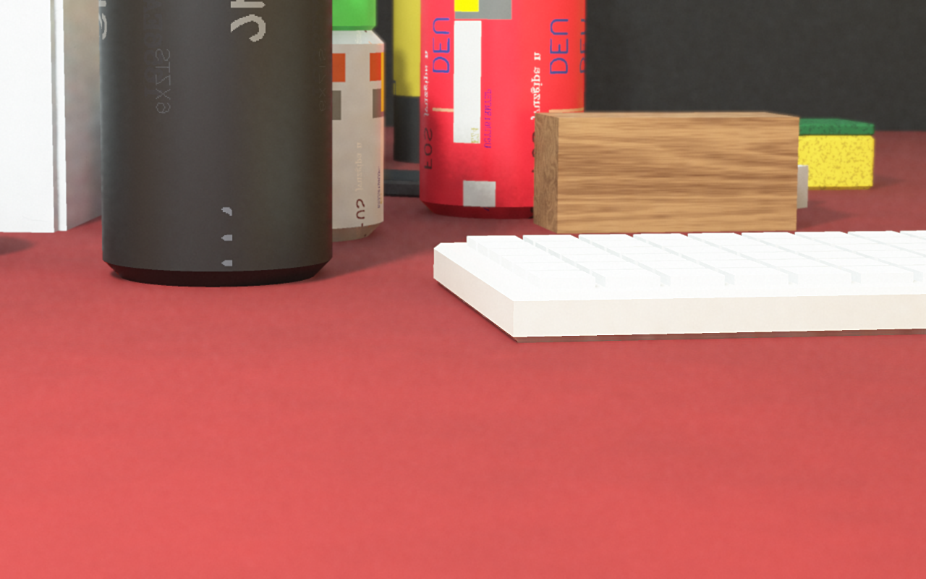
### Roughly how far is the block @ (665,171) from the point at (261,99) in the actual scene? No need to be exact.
approximately 24 centimeters

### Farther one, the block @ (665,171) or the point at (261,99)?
the block @ (665,171)

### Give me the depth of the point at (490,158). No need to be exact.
approximately 92 centimeters

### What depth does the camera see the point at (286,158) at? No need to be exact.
approximately 70 centimeters

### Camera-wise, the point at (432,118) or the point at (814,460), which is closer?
the point at (814,460)

